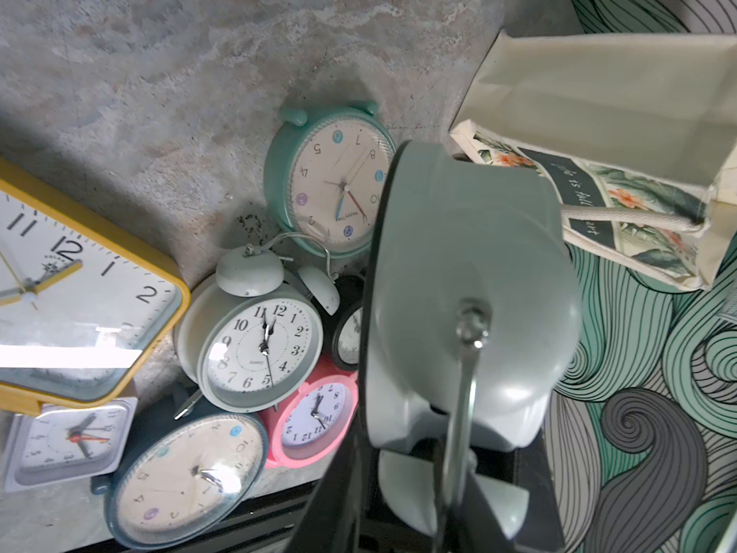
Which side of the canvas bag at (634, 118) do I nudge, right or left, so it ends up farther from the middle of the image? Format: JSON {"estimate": "left"}
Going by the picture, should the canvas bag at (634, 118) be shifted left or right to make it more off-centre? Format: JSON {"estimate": "right"}
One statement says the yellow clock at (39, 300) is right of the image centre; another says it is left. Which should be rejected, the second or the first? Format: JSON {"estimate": "the first"}
